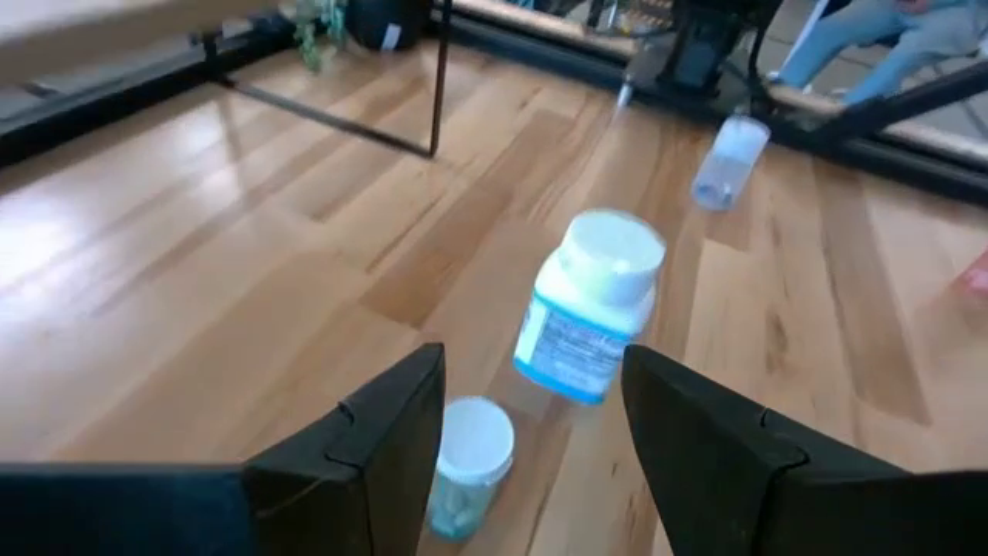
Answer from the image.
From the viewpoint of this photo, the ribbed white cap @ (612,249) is 19.4 cm away.
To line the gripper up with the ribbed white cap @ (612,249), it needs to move 3.4 cm right.
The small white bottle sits 9.3 cm from the gripper's fingertips.
